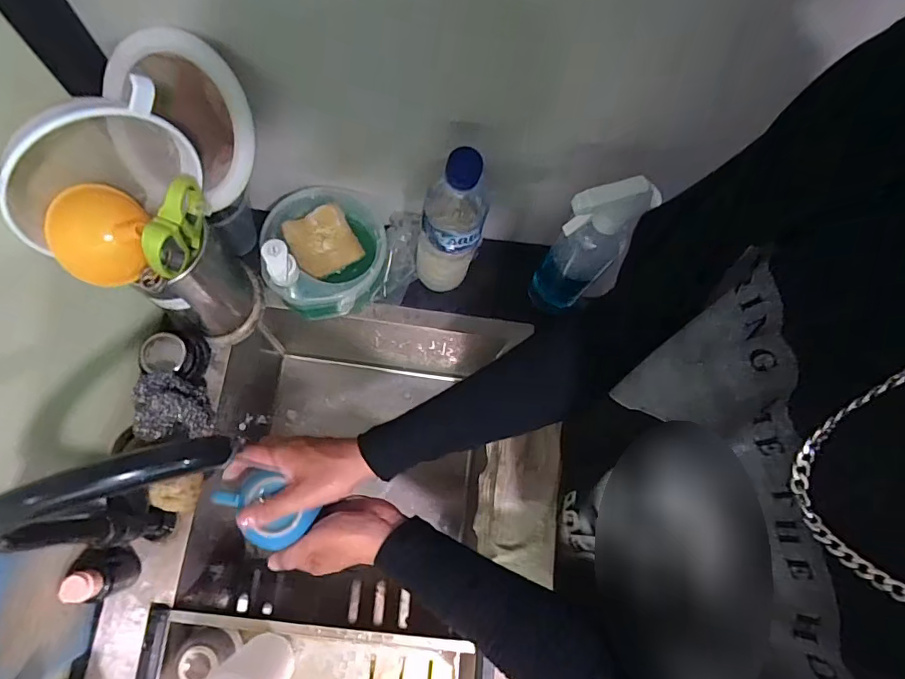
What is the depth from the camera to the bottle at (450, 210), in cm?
52.7
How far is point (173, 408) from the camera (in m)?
0.504
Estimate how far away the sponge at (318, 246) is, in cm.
57.4
